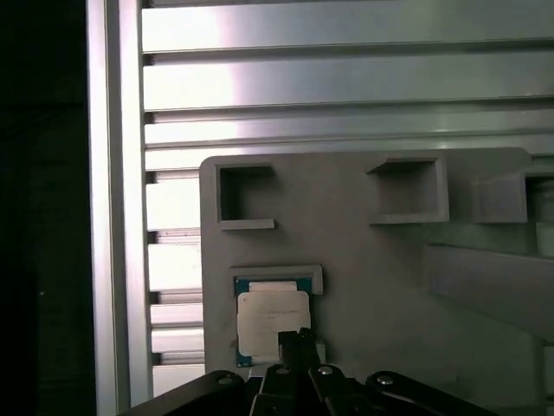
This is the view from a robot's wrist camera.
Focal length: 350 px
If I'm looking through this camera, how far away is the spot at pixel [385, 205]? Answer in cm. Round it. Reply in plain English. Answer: That's 22cm.
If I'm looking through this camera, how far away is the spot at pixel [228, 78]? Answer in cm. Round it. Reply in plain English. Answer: That's 23cm.
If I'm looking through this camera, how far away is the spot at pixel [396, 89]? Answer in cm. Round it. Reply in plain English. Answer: That's 23cm.
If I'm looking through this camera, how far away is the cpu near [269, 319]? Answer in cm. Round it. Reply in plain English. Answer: That's 20cm.
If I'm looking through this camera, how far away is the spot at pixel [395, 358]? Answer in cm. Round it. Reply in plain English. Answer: That's 22cm.
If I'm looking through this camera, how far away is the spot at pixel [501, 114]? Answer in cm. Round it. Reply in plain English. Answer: That's 23cm.
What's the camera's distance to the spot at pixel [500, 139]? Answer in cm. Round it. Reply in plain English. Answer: I'd say 23cm.
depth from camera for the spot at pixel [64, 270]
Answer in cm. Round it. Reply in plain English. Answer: 104cm, roughly.
